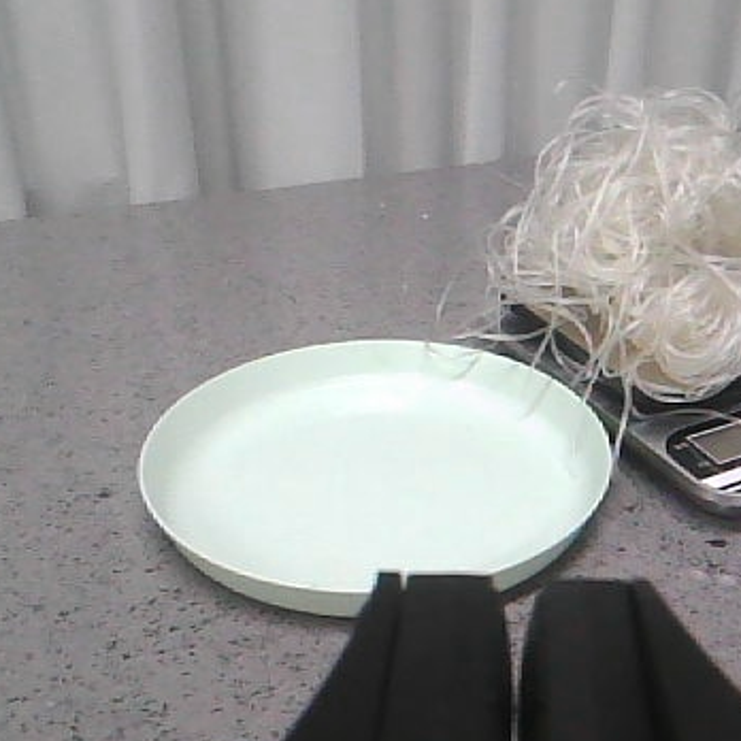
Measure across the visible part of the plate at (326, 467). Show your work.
Real size ≈ 18.0 cm
Opposite edges: (149, 512), (606, 433)
Size in the image = √((606 − 149)² + (512 − 433)²) = 464 px
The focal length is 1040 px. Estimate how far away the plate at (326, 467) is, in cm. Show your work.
Depth = focal length × real size / size in the image = 1040 × 18.0 / 464 = 40.3 cm
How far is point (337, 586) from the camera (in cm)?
36.9
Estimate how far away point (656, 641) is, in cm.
9.9
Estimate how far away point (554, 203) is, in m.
0.467
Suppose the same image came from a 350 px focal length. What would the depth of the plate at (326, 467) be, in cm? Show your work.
Depth = focal length × real size / size in the image = 350 × 18.0 / 464 = 13.6 cm
